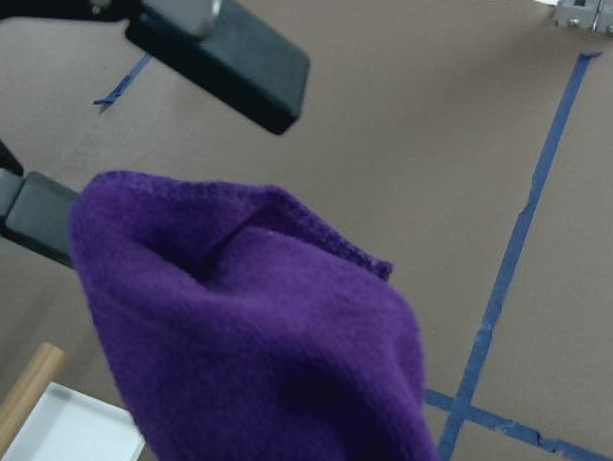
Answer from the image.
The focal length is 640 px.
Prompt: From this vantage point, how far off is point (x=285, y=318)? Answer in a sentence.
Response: Point (x=285, y=318) is at a depth of 14.0cm.

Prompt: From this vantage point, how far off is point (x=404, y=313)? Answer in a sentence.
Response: Point (x=404, y=313) is at a depth of 15.6cm.

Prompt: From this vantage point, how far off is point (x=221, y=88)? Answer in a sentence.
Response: Point (x=221, y=88) is at a depth of 15.0cm.

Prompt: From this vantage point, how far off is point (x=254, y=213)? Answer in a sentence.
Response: Point (x=254, y=213) is at a depth of 16.8cm.

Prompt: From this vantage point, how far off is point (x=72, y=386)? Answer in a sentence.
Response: Point (x=72, y=386) is at a depth of 44.5cm.

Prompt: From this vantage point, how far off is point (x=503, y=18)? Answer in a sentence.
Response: Point (x=503, y=18) is at a depth of 61.1cm.

